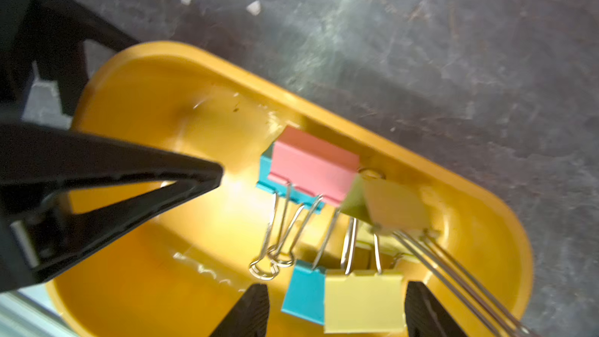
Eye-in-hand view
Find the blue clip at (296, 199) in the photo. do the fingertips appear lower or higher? Lower.
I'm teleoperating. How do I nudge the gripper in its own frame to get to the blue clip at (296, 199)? 2.9 centimeters left, 2.4 centimeters down and 9.3 centimeters forward.
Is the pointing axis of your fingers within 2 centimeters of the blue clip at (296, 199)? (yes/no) No.
